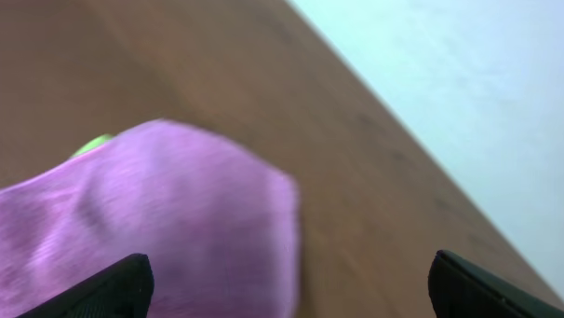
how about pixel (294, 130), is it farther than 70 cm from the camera Nope
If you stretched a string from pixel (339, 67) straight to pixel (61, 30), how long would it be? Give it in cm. 42.0
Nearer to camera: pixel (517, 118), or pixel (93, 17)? pixel (93, 17)
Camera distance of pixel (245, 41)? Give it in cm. 44.2
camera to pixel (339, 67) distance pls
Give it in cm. 56.0
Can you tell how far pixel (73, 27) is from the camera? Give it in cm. 29.8
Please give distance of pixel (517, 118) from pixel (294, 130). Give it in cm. 40.6
